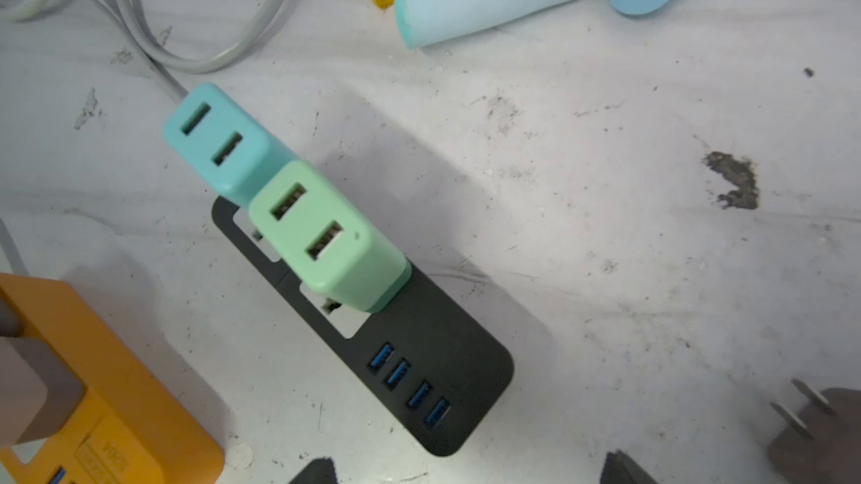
(1) If this photo were rotated a quarter turn clockwise, would the green plug located at (x=326, y=238) end up below or above the orange socket strip located at (x=102, y=432)?
Solution: Below
(2) Would tapping the orange socket strip located at (x=102, y=432) from the right move it closer to the middle of the image?
Solution: No
(3) If the loose brownish-pink plug located at (x=856, y=453) were turned to face the light blue plug located at (x=218, y=137), would it be facing to the left or right in the photo?
Solution: Left
(4) Viewed upside down, would the light blue plug located at (x=218, y=137) look lower in the photo than the black socket strip located at (x=459, y=356)?
Solution: Yes
(5) From the viewpoint of someone looking back toward the camera, is the light blue plug located at (x=218, y=137) left of the loose brownish-pink plug located at (x=856, y=453)?
Solution: No
